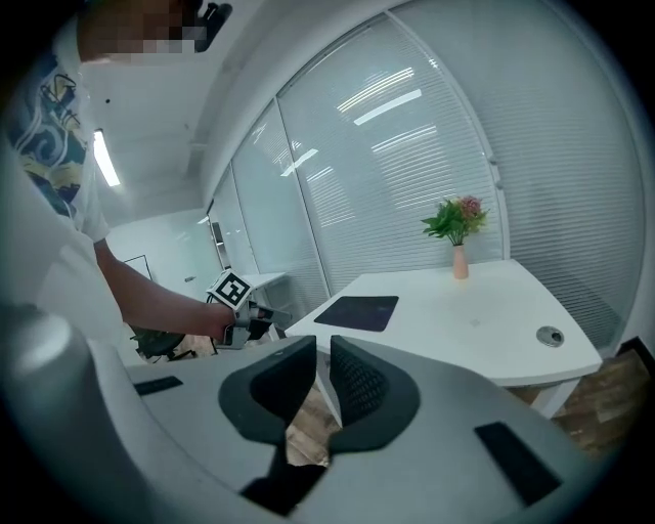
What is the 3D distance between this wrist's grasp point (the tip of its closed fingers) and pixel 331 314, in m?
0.494

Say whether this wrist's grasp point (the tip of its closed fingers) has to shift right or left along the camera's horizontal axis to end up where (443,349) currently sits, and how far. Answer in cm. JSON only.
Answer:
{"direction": "right", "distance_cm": 25.6}

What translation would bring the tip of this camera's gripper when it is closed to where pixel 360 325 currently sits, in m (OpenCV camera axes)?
(0.111, 0.153, 0.344)

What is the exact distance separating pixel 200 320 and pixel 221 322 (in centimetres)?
4.4

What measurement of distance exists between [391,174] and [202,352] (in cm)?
309.6

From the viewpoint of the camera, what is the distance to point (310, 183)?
108.5 cm

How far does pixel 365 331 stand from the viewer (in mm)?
418

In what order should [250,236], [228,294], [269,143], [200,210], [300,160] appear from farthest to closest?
[200,210]
[250,236]
[269,143]
[300,160]
[228,294]

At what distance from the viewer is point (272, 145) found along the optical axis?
1.247 m

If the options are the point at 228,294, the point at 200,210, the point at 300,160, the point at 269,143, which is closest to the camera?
the point at 228,294

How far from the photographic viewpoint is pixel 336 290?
1.203m

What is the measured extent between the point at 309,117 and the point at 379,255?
1.136m

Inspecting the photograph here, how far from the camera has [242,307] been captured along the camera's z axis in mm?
282

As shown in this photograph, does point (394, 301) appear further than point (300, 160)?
No

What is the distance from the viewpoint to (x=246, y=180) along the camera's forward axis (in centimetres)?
169.8

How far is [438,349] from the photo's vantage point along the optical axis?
263 millimetres

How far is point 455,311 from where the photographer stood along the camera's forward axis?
349mm

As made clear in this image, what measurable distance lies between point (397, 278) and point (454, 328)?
432 mm

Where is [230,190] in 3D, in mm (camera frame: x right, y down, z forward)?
(-1501, -1067, 2067)

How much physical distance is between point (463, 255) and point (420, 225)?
0.285 m

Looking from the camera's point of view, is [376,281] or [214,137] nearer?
[376,281]

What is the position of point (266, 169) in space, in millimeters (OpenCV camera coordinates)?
(-616, -915, 1385)

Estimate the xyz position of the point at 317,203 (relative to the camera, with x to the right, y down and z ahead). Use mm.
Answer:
(-69, -411, 1092)

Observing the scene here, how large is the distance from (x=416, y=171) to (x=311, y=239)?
853 millimetres

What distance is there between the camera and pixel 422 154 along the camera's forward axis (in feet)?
1.976

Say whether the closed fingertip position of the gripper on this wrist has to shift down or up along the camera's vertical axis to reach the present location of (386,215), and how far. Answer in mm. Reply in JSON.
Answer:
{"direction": "up", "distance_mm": 297}

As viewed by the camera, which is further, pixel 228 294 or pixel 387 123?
pixel 387 123
